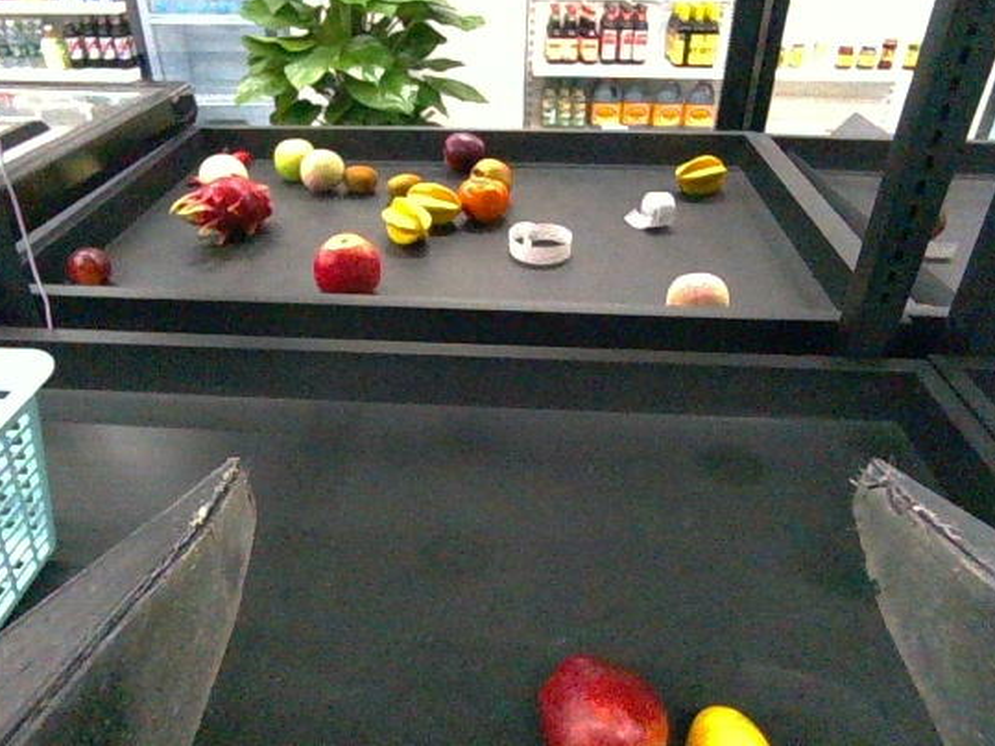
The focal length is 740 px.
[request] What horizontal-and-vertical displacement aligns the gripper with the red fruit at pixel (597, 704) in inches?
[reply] The move is 2.7 in right and 15.4 in down.
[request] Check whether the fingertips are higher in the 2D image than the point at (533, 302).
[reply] No.
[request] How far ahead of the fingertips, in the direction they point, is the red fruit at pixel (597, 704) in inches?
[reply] 8.2 in from the fingertips.
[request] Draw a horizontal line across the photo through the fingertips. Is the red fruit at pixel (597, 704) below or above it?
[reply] In the photo, the red fruit at pixel (597, 704) is below the fingertips.
